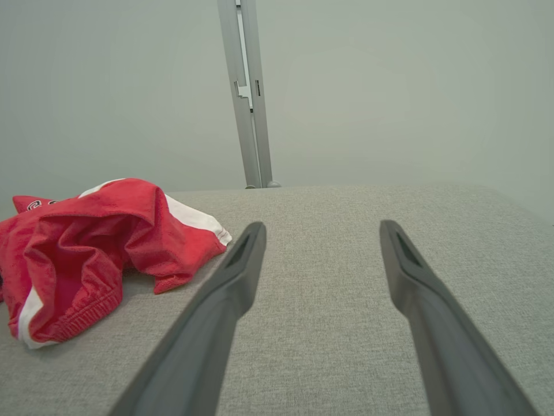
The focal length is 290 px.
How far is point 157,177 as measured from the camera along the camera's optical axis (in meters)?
0.712

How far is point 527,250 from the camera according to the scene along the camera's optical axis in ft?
0.900

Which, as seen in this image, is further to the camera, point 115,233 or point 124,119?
point 124,119

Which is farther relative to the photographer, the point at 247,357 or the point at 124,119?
the point at 124,119

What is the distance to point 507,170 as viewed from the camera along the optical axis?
0.635 meters

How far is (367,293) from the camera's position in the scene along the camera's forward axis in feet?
0.803

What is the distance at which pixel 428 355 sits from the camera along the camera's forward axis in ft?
0.207

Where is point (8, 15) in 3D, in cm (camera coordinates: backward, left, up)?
(-58.3, 53.2, 38.0)

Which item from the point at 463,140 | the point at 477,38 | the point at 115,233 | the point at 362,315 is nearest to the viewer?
the point at 362,315

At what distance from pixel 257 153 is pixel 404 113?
344mm

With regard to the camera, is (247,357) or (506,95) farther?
(506,95)

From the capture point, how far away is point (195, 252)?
0.883 ft

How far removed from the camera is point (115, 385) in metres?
0.201

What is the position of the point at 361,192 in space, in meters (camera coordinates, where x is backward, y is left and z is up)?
(-0.413, -0.126, 0.024)

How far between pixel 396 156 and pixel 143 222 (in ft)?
1.877

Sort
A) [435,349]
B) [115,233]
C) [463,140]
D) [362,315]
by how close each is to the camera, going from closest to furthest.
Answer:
[435,349] < [362,315] < [115,233] < [463,140]

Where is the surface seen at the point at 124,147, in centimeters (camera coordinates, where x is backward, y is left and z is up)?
(-68.5, 34.6, 13.9)

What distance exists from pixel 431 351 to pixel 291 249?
24.3cm

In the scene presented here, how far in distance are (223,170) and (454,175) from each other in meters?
0.563

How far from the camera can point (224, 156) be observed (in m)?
0.674

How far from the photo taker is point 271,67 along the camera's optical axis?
590mm

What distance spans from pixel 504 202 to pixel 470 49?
1.221 feet

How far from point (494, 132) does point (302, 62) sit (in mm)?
469
